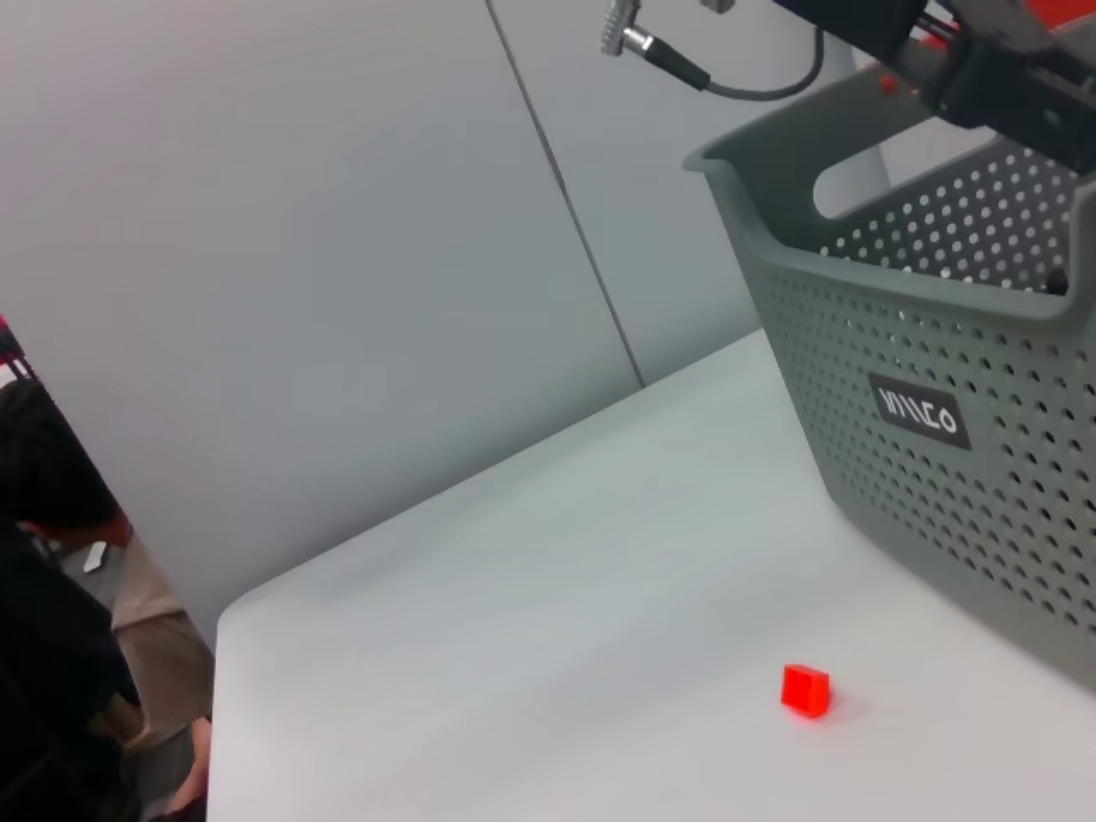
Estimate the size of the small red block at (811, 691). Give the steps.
Physical size ~ 1.9 cm
Endpoints: (782, 688), (830, 694)
Size in pixels = sqrt((830 - 782)**2 + (694 - 688)**2) = 48 px
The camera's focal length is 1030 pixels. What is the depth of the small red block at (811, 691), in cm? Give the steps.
Distance from the camera = focal length * physical size / size in pixels = 1030 * 1.9 / 48 = 40.8 cm
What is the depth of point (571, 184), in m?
0.802
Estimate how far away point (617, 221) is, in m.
0.820
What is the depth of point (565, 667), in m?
0.518
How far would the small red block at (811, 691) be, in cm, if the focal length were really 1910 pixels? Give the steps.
Distance from the camera = focal length * physical size / size in pixels = 1910 * 1.9 / 48 = 75.6 cm
